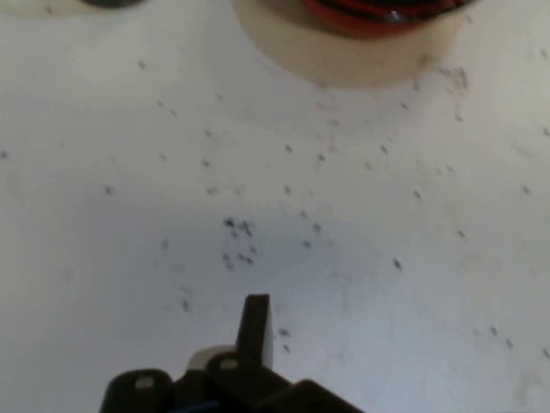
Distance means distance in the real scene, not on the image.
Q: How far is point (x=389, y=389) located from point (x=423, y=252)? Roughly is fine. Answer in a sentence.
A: It's about 78 mm.
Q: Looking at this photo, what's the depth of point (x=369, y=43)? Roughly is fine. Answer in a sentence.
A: That's 426 mm.
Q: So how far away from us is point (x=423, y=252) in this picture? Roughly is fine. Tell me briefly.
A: Estimated at 364 mm.
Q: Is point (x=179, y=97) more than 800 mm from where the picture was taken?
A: No
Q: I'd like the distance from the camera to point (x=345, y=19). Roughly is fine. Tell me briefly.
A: 382 mm from the camera.
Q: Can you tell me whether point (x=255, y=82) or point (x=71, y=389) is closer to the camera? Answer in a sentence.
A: Point (x=71, y=389) is closer to the camera.
